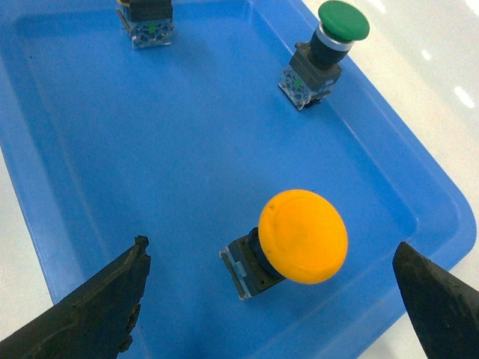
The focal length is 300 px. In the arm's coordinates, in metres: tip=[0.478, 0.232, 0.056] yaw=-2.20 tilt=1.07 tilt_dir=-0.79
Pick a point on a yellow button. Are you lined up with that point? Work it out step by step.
Yellow button: pixel (301, 229)
Going straight down, the gripper lands at: (261, 259)
Offset right in the picture ≈ 0.015 m
Offset up in the picture ≈ 0.011 m
Picture right, in the arm's axes = (cos(yaw), sin(yaw)) = (cos(-2.20), sin(-2.20)) = (-0.589, -0.808)
Picture up, in the arm's axes = (-sin(yaw), cos(yaw)) = (0.808, -0.589)
Move = offset right * picture right + offset up * picture up = 0.015 * (-0.589, -0.808) + 0.011 * (0.808, -0.589) = (0.000, -0.019) m
Goal = tip + move = (0.478, 0.232) + (0.000, -0.019) = (0.478, 0.213) m
Length of the move = sqrt(0.000^2 + (-0.019)^2) = 0.019 m
Lined up (within 0.02 m)? 0.019 < 0.02, so yes
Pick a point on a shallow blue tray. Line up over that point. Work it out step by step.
Shallow blue tray: pixel (168, 143)
Going straight down, the gripper lands at: (261, 259)
Offset right in the picture ≈ -0.042 m
Offset up in the picture ≈ 0.093 m
Picture right, in the arm's axes = (cos(yaw), sin(yaw)) = (cos(-2.20), sin(-2.20)) = (-0.589, -0.808)
Picture up, in the arm's axes = (-sin(yaw), cos(yaw)) = (0.808, -0.589)
Move = offset right * picture right + offset up * picture up = -0.042 * (-0.589, -0.808) + 0.093 * (0.808, -0.589) = (0.100, -0.021) m
Goal = tip + move = (0.478, 0.232) + (0.100, -0.021) = (0.578, 0.211) m
Length of the move = sqrt(0.100^2 + (-0.021)^2) = 0.102 m
Lined up to begin with (within 0.02 m)? 0.102 >= 0.02, so no
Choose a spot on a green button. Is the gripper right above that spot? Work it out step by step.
Green button: pixel (345, 24)
Going straight down, the gripper lands at: (261, 259)
Offset right in the picture ≈ 0.057 m
Offset up in the picture ≈ 0.159 m
Picture right, in the arm's axes = (cos(yaw), sin(yaw)) = (cos(-2.20), sin(-2.20)) = (-0.589, -0.808)
Picture up, in the arm's axes = (-sin(yaw), cos(yaw)) = (0.808, -0.589)
Move = offset right * picture right + offset up * picture up = 0.057 * (-0.589, -0.808) + 0.159 * (0.808, -0.589) = (0.095, -0.140) m
Goal = tip + move = (0.478, 0.232) + (0.095, -0.140) = (0.573, 0.092) m
Length of the move = sqrt(0.095^2 + (-0.140)^2) = 0.169 m
Lined up (within 0.02 m)? 0.169 >= 0.02, so no
